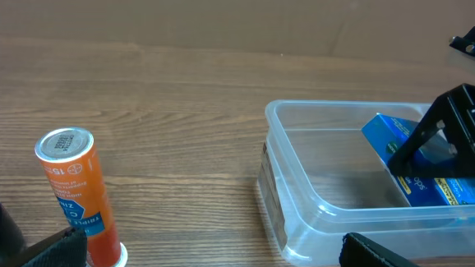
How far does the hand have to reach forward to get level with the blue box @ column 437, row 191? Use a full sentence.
For the fingertips to be even with the blue box @ column 437, row 191, the arm must advance 12 cm.
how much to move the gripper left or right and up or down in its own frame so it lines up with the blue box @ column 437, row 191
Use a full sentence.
To center the blue box @ column 437, row 191 on the tool axis, the gripper moves 20 cm right and 6 cm down.
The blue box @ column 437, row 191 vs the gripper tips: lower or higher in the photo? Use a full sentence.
The blue box @ column 437, row 191 is higher in the photo.
